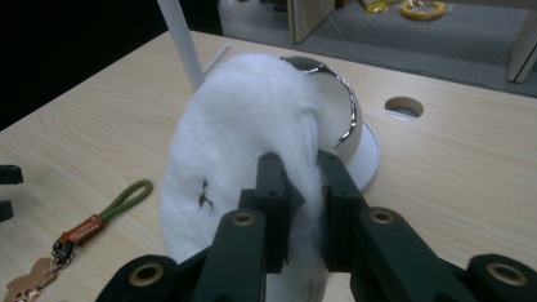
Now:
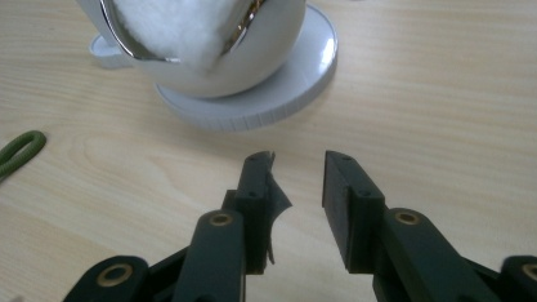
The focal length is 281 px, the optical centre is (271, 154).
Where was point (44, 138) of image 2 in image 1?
[152, 186]
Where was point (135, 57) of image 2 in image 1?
hidden
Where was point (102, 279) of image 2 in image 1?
on the gripper
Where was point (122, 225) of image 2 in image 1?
hidden
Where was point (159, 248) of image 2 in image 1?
hidden
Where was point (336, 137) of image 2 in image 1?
hidden
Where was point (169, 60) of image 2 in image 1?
hidden
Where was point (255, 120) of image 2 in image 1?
hidden
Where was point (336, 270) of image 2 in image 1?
out of view
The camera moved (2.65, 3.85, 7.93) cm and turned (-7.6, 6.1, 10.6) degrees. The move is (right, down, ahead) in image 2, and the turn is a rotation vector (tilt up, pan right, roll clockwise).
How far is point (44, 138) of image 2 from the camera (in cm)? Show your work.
Match in image 1: (152, 186)
Lens distortion: small
Corrected for the turn = (152, 186) rotated by (7.6, -6.1, -10.6) degrees = (122, 174)
Shift in x = 122 - 44 = 78 px
Pixels from centre = 122 - 271 = -149 px
Depth = (focal length * move right - pixels from centre * move ahead) / shift = (281 * 2.65 - (-149) * 7.93) / 78 = (744.65 - (-1181.57)) / 78 = 1926.22 / 78 = 24.7 cm
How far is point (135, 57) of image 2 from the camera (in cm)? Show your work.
Match in image 1: hidden, so can't triangulate
Estimated depth ~ 17.3 cm
